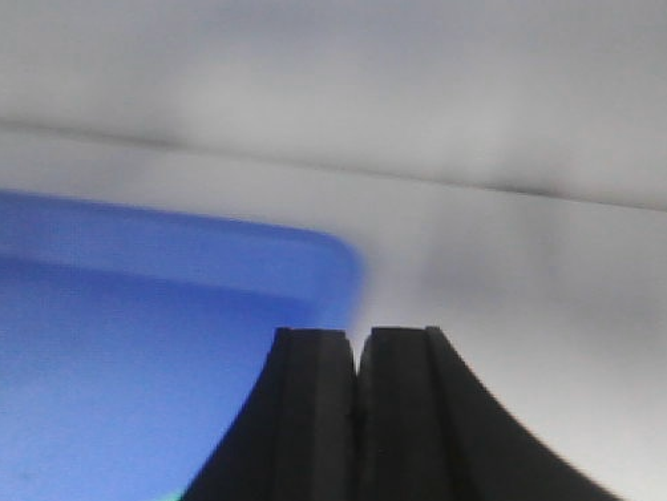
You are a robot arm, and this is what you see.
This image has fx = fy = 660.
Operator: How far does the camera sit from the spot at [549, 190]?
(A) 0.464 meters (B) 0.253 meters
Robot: A
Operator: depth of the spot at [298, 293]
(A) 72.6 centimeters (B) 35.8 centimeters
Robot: B
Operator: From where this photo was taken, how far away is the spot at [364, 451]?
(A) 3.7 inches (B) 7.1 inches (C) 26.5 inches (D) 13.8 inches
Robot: A
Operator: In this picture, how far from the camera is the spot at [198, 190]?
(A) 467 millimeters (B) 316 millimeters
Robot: A
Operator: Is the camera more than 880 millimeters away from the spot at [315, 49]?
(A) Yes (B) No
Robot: B
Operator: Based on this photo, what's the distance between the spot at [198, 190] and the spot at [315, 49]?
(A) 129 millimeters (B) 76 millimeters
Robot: A
